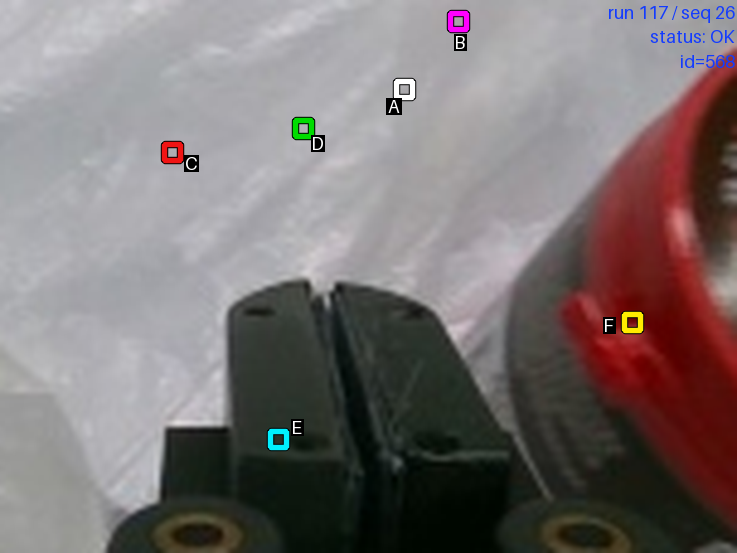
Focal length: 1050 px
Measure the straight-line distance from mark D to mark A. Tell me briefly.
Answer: approx 24 mm
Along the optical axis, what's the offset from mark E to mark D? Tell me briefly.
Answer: 122 mm behind.
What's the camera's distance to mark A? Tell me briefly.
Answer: Looks like 215 mm.
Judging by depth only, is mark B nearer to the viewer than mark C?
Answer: No
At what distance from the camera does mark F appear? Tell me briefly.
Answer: About 115 mm from the camera.
